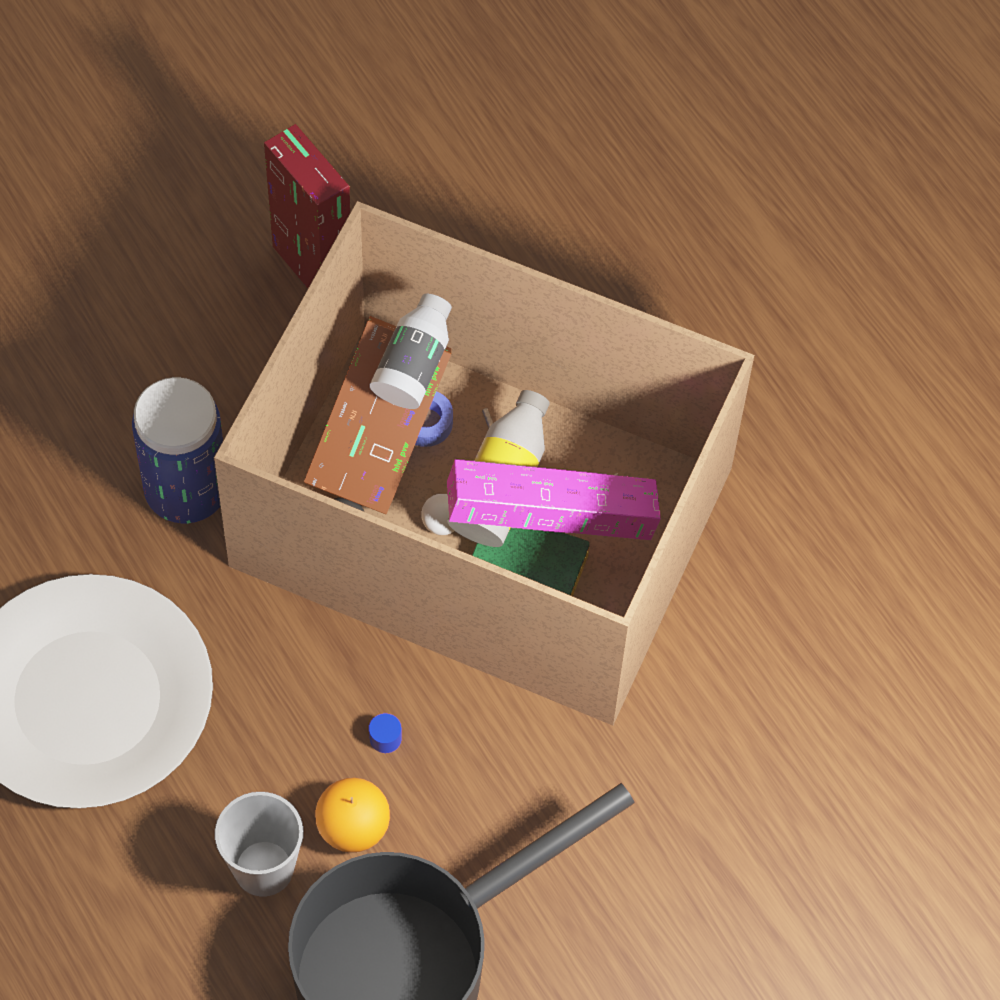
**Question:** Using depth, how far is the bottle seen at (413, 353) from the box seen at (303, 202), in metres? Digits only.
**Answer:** 0.21

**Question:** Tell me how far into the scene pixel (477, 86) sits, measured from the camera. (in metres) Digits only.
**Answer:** 3.04

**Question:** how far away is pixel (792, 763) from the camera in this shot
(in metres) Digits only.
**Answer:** 2.69

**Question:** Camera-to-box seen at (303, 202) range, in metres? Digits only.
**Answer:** 2.77

